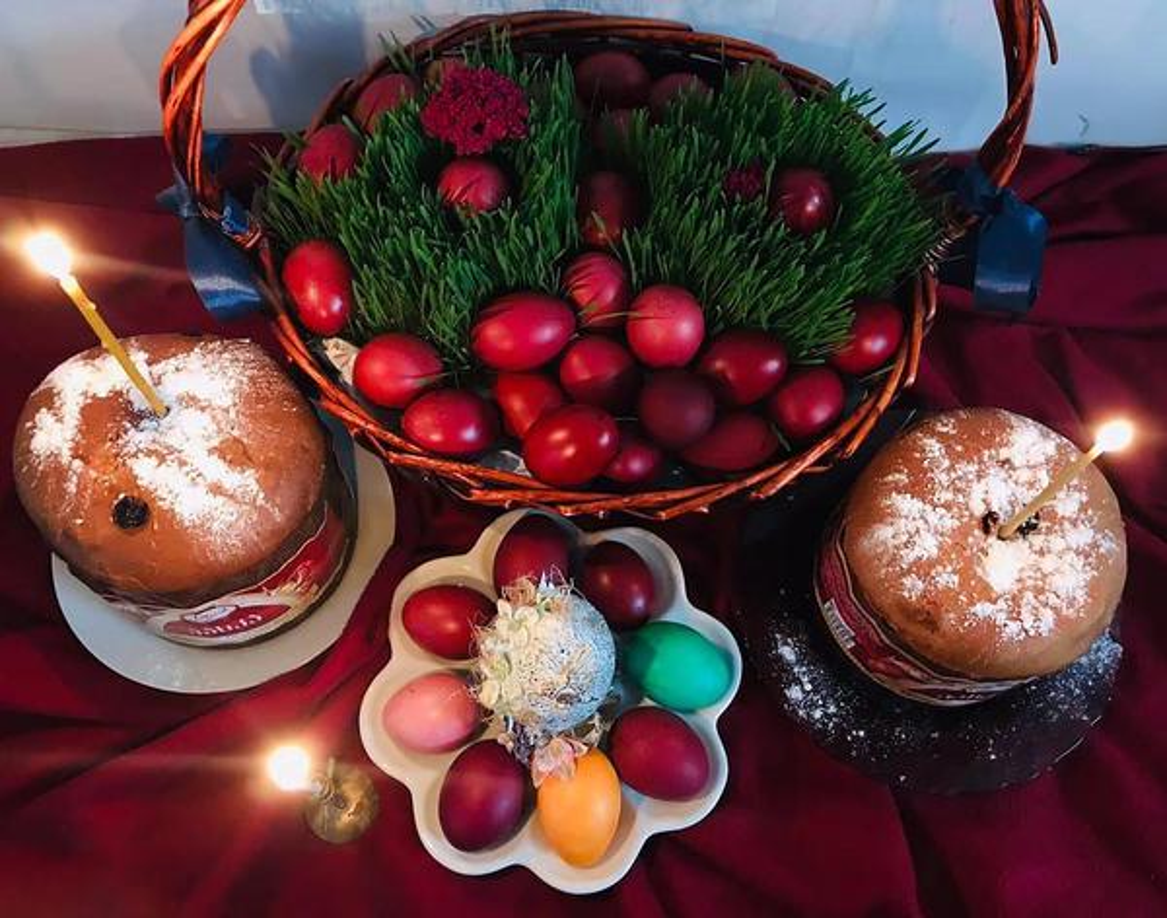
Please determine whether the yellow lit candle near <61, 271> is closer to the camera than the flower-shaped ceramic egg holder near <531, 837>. Yes
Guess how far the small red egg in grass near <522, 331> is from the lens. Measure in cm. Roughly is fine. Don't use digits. Seventy-seven centimetres
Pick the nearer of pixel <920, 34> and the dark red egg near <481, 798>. The dark red egg near <481, 798>
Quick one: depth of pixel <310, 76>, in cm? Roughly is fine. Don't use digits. Ninety-nine centimetres
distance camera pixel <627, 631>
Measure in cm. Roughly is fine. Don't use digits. Eighty-two centimetres
